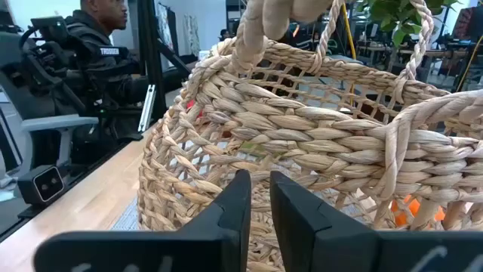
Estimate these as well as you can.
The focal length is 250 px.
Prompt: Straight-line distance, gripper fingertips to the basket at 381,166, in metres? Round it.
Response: About 0.07 m straight-line.

